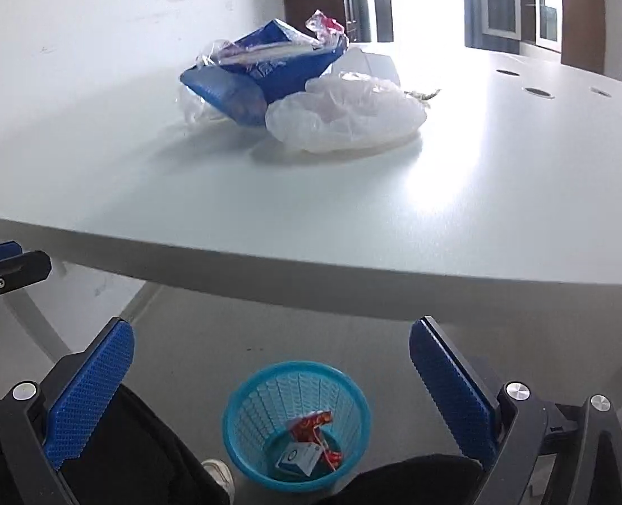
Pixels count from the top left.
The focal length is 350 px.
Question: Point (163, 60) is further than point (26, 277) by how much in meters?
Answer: It's 0.884 metres farther away.

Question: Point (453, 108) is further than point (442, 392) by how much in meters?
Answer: It's 0.279 metres farther away.

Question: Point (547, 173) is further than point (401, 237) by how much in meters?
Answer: It's 0.052 metres farther away.

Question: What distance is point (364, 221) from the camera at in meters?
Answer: Somewhere near 0.199 metres.

